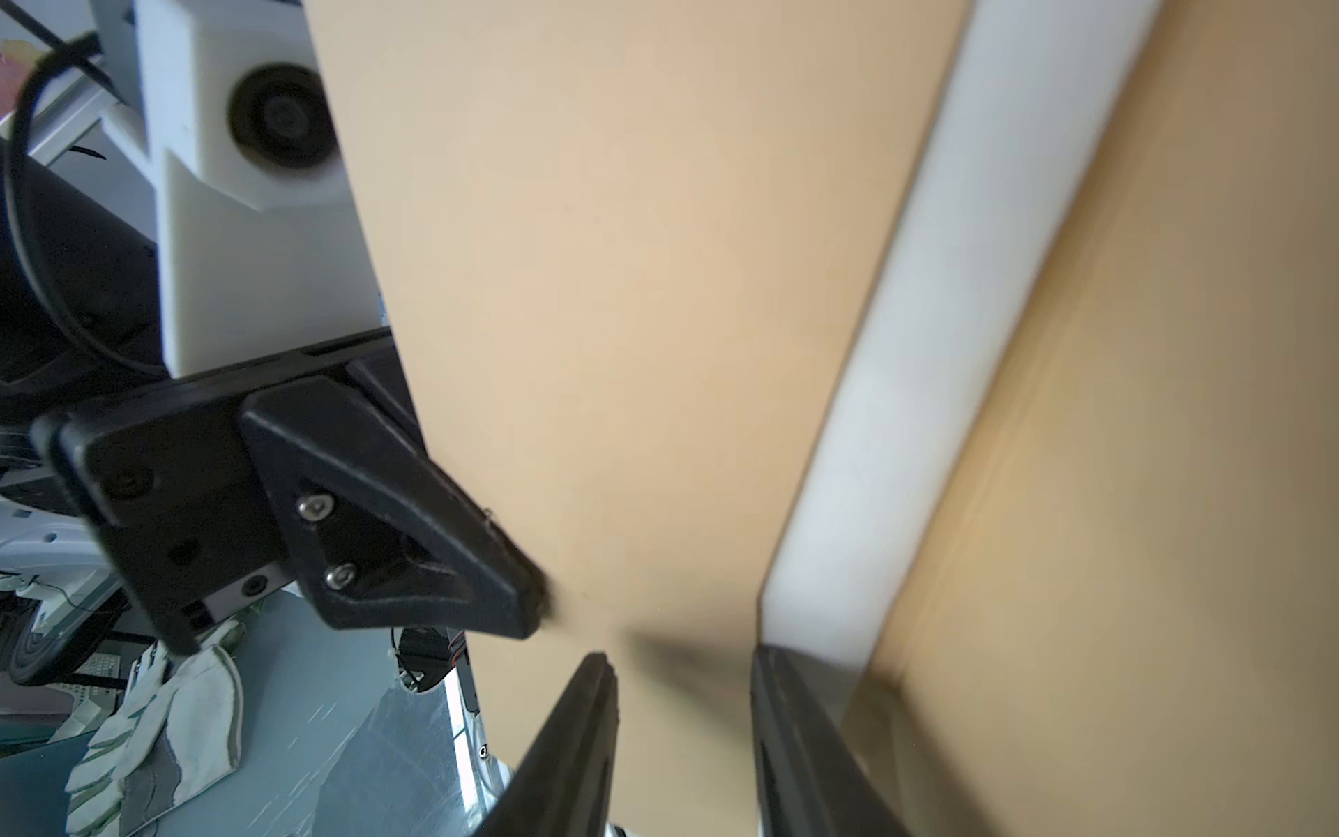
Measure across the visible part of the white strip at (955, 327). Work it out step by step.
Physical size ≈ 1.4 cm
Edges: (874, 291), (1004, 349)
Size in pixels = √((1004 − 874)² + (349 − 291)²) = 142 px
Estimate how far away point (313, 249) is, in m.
0.109
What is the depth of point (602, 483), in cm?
8.4
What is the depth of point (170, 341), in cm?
10.2
